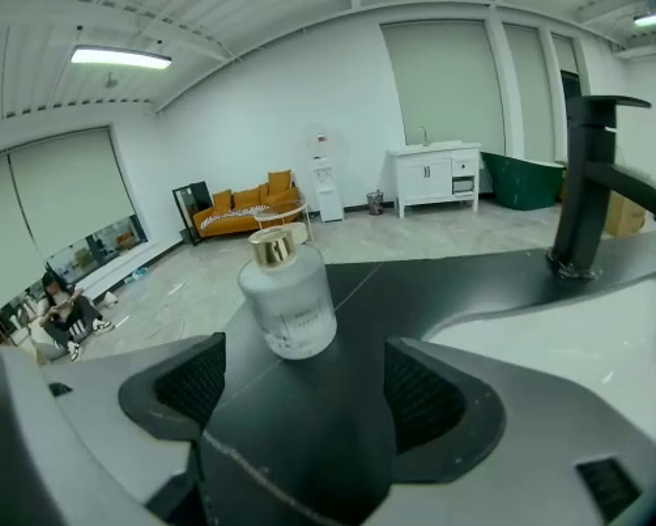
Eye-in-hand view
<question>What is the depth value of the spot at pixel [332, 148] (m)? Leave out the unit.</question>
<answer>2.446</answer>
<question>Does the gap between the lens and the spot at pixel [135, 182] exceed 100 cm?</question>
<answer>Yes</answer>
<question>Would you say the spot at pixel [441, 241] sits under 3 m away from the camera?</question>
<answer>Yes</answer>
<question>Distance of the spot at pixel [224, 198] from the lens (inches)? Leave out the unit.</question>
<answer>119.3</answer>
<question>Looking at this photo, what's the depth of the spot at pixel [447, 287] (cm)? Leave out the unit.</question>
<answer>22.3</answer>
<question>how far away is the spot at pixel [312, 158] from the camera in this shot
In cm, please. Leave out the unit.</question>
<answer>237.1</answer>
